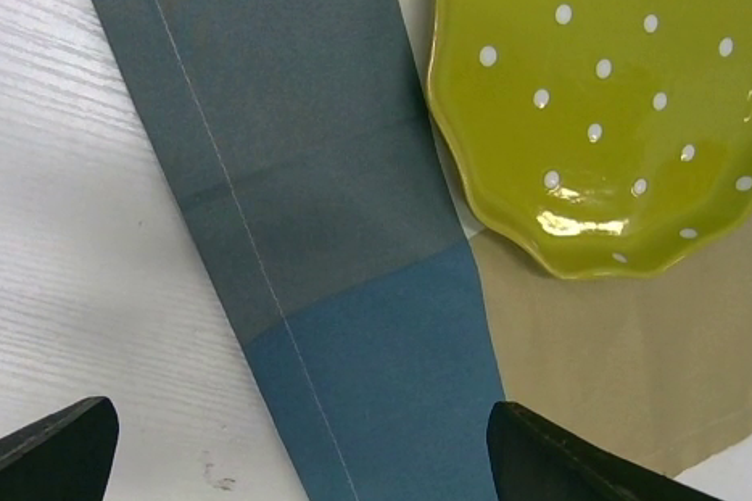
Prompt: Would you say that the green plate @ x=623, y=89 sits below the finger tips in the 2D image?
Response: no

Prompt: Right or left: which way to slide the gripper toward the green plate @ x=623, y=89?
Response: right

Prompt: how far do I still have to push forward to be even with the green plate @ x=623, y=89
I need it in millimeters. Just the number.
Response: 176

